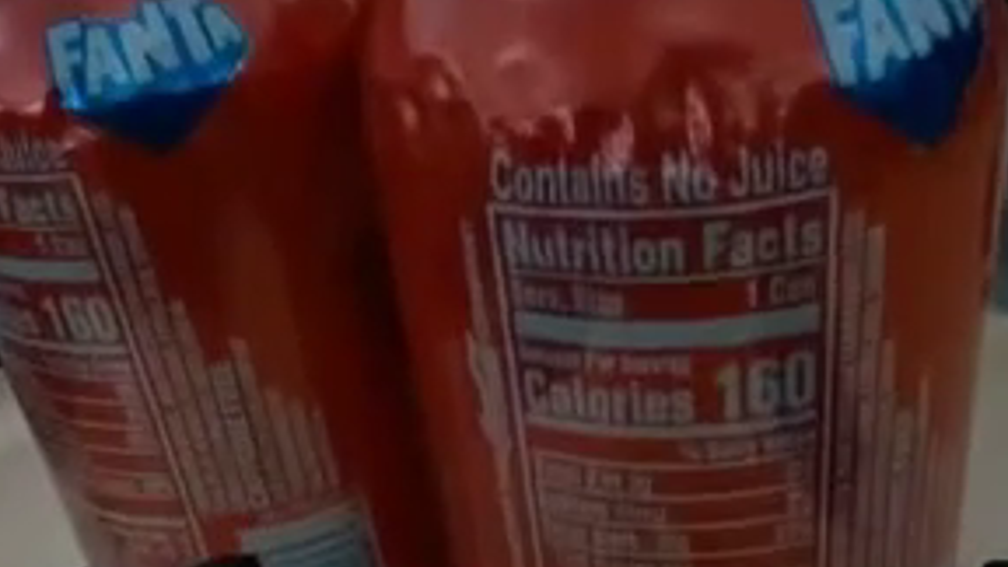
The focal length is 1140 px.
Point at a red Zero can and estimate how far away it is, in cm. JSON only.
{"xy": [687, 64], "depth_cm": 9.1}
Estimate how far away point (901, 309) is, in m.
0.10
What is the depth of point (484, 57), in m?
0.10
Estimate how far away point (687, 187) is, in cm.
9.3
